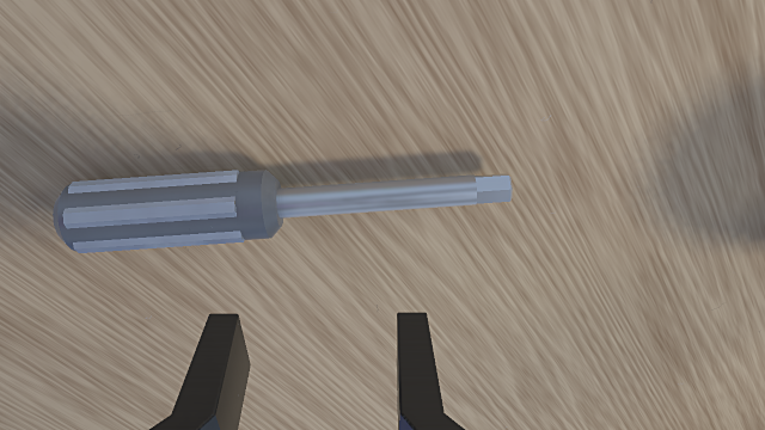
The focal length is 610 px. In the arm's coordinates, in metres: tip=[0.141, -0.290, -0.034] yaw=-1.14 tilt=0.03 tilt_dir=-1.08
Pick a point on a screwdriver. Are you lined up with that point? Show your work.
Screwdriver: at (237, 206)
Going straight down, the gripper lands at: (328, 201)
Offset right in the image ≈ -0.023 m
Offset up in the image ≈ 0.014 m
Image right, in the arm's axes = (cos(yaw), sin(yaw)) = (cos(-1.14), sin(-1.14)) = (0.418, -0.909)
Image up, in the arm's axes = (-sin(yaw), cos(yaw)) = (0.909, 0.418)
Move = offset right · image right + offset up · image up = -0.023 · (0.418, -0.909) + 0.014 · (0.909, 0.418) = (0.003, 0.027) m
Goal = tip + move = (0.141, -0.290) + (0.003, 0.027) = (0.144, -0.263) m
Distance to move = √(0.003² + 0.027²) = 0.027 m
Lined up (within 0.02 m)? 0.027 ≥ 0.02, so no
